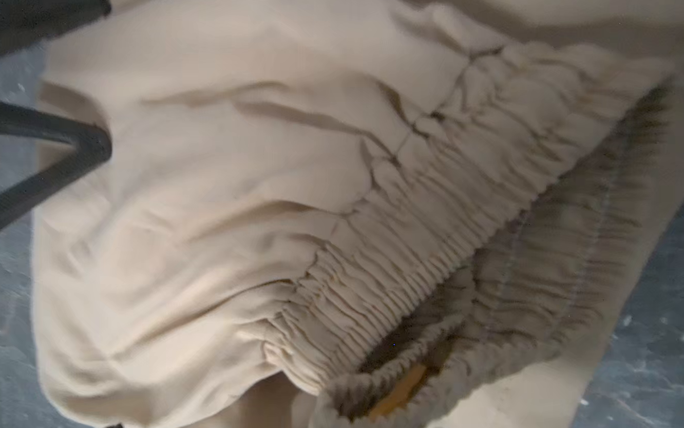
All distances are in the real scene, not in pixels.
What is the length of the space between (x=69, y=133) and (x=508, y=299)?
190 mm

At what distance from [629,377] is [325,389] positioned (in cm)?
11.9

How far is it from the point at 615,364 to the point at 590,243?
5.2 cm

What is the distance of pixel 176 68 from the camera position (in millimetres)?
142

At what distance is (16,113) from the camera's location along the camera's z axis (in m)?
0.13

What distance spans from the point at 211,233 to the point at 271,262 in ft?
0.10

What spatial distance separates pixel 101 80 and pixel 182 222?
7.6 cm

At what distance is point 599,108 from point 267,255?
0.351ft

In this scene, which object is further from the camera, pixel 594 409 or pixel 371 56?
pixel 594 409

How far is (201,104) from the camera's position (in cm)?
14.2

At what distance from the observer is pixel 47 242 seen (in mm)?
163

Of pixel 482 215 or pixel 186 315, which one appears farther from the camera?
pixel 186 315

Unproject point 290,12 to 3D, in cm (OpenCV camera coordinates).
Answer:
(-2.0, -6.7, 12.9)

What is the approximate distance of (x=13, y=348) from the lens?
0.23 meters

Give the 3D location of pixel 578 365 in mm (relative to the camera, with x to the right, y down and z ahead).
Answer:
(88, 55, 147)

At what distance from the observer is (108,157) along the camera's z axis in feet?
0.49

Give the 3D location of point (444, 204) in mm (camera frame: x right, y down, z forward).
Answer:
(30, -2, 117)

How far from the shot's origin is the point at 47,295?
0.16 meters

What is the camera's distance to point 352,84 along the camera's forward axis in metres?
0.13

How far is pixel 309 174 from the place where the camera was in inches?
5.20

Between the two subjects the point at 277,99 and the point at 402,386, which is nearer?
the point at 402,386
